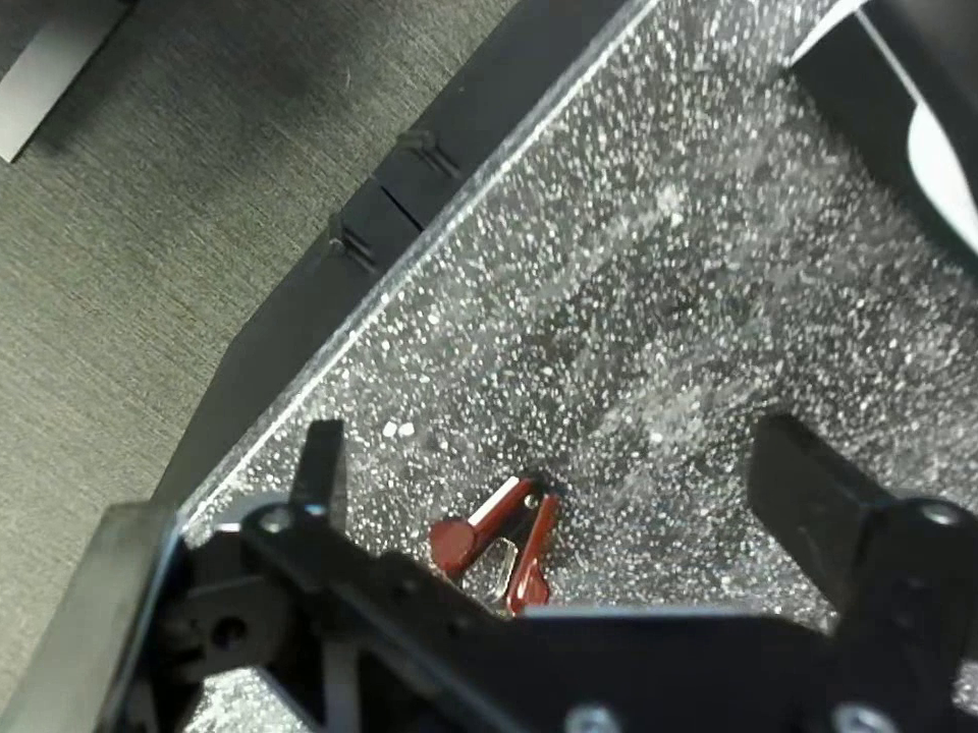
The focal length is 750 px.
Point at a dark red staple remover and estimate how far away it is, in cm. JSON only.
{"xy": [515, 515], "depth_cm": 32.1}
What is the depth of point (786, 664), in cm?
8.7
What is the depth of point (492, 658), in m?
0.078
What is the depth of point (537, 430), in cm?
32.2
